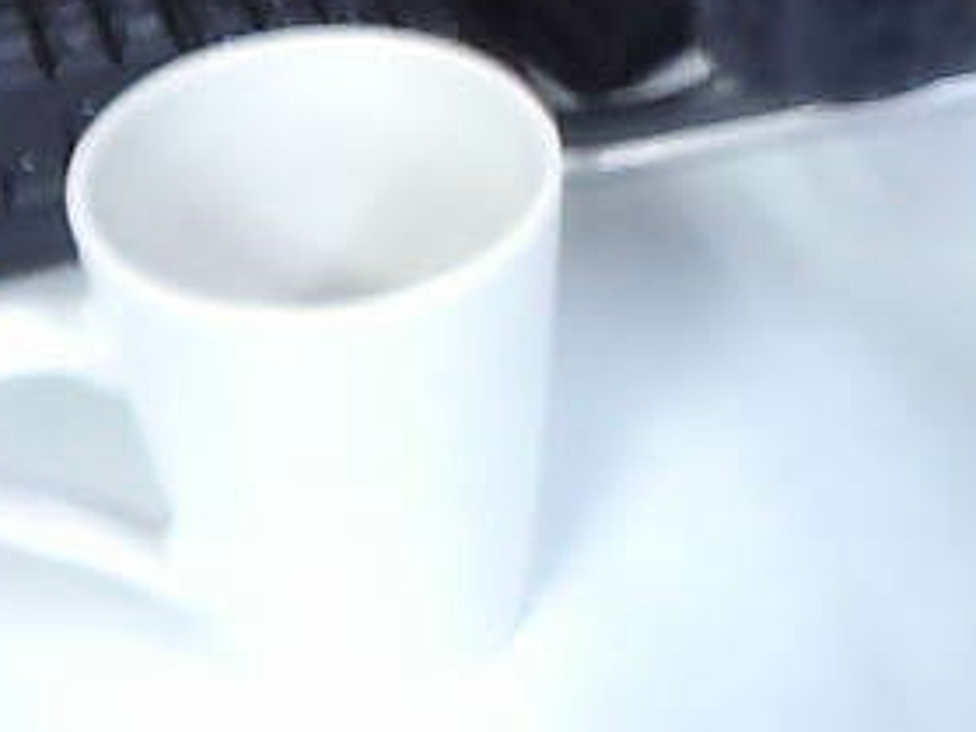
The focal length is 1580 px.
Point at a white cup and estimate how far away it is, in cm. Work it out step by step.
Location: (309, 211)
Endpoints: (205, 609), (257, 41)
Size in the image = sqrt((257 - 205)**2 + (609 - 41)**2) = 570 px
True size ~ 11.4 cm
Depth = focal length * true size / size in the image = 1580 * 11.4 / 570 = 31.6 cm
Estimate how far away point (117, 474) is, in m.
0.385
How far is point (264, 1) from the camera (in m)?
0.493
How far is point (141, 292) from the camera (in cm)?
25.5
